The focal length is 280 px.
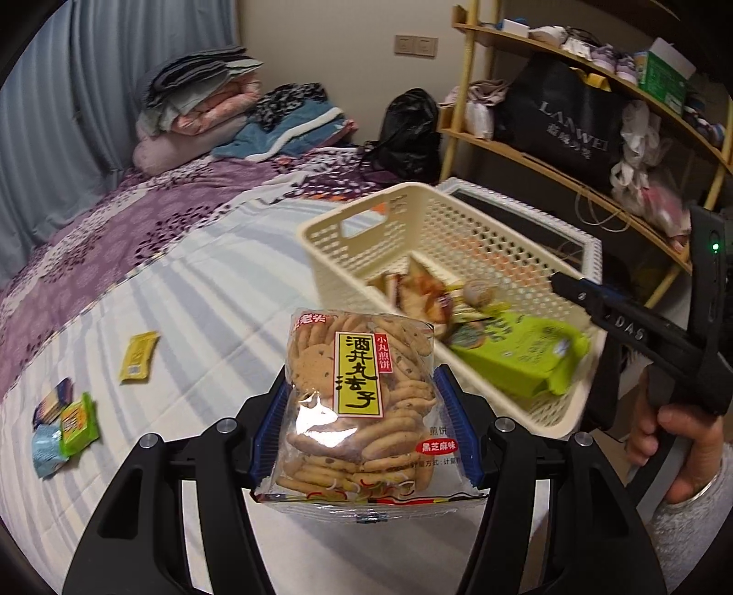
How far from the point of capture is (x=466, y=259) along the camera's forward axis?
0.347 metres

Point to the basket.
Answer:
(362,220)

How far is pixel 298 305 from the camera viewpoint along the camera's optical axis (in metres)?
0.335

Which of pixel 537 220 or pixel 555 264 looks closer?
pixel 555 264

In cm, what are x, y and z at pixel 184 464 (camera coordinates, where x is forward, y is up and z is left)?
(6.0, -4.9, 5.3)

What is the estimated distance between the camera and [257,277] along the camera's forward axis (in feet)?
1.226

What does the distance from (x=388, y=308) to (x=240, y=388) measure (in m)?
0.176

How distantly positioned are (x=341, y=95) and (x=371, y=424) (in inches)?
52.91

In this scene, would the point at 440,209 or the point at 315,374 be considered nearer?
the point at 315,374

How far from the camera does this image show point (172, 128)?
2.682 ft

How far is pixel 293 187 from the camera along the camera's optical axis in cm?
78.2

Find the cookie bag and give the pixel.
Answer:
(360, 408)

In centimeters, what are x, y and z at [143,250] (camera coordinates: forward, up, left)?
(57.7, 13.4, 58.9)

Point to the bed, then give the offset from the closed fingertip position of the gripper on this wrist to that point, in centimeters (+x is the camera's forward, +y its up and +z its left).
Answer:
(206, 293), offset (22.8, 4.4, 22.3)

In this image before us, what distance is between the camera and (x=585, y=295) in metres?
0.155

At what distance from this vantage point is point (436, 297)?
0.251m

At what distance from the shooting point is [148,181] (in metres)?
0.884

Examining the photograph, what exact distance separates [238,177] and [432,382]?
38.84 inches

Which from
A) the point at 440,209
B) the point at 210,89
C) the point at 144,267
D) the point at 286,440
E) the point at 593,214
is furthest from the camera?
the point at 210,89

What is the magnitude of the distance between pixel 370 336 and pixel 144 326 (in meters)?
0.382
